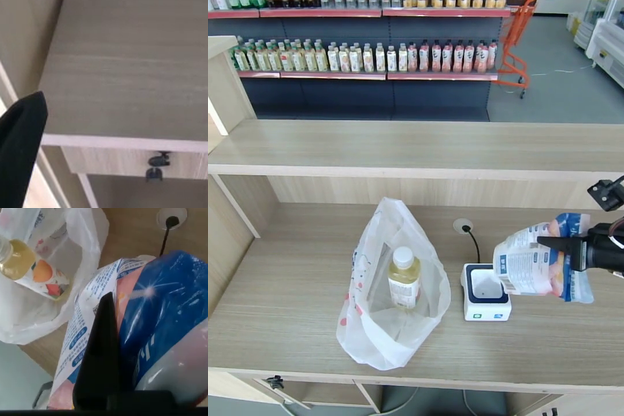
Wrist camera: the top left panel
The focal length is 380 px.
the surface at [117, 40] vs the surface at [89, 131] depth delta - 86 mm
the surface at [46, 189] / the surface at [111, 32] distance - 325 mm
the surface at [46, 189]/the surface at [162, 121] farther from lens - the surface at [46, 189]
shallower of the surface at [168, 184] and the surface at [111, 32] - the surface at [111, 32]
the surface at [129, 179] depth estimate - 1053 mm
